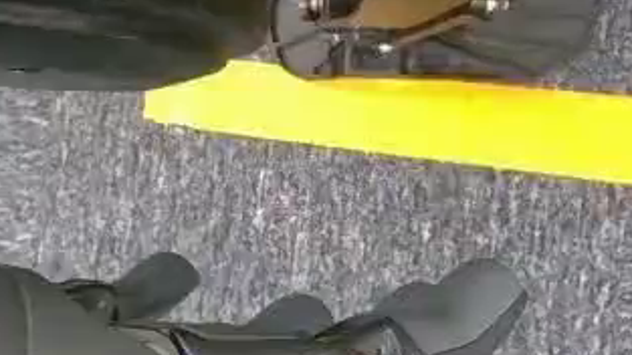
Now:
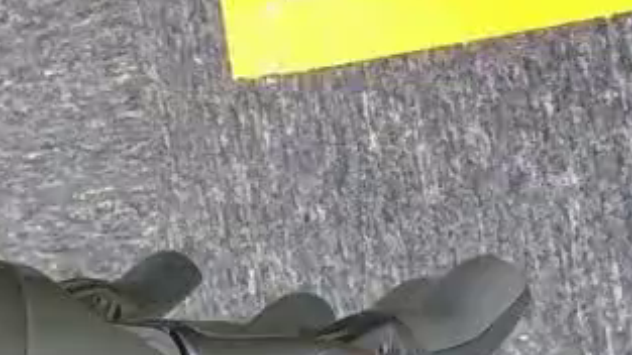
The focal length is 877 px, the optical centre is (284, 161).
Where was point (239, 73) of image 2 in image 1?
[150, 115]
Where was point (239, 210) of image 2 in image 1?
[114, 243]
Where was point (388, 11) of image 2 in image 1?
[304, 101]
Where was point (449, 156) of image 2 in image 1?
[324, 251]
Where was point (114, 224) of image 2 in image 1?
out of view
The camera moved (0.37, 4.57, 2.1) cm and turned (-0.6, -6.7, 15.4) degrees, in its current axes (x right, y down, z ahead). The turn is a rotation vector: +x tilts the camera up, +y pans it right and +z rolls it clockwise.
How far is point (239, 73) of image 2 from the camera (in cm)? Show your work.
In image 1: (150, 115)
Lens distortion: small
Corrected for the turn = (150, 115) rotated by (0.6, 6.7, -15.4) degrees = (244, 130)
Shift in y = 130 - 73 = 57 px
Pixels from centre = 130 - 161 = -31 px
Depth = (focal length * move down - pixels from centre * move ahead) / shift = (877 * 4.57 - (-31) * 2.1) / 57 = (4007.89 - (-65.1)) / 57 = 4072.99 / 57 = 71.5 cm
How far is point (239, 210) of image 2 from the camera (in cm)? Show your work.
In image 1: (114, 243)
Lens distortion: small
Corrected for the turn = (114, 243) rotated by (0.6, 6.7, -15.4) degrees = (244, 261)
Shift in y = 261 - 210 = 51 px
Pixels from centre = 261 - 161 = 100 px
Depth = (focal length * move down - pixels from centre * move ahead) / shift = (877 * 4.57 - 100 * 2.1) / 51 = (4007.89 - 210) / 51 = 3797.89 / 51 = 74.5 cm
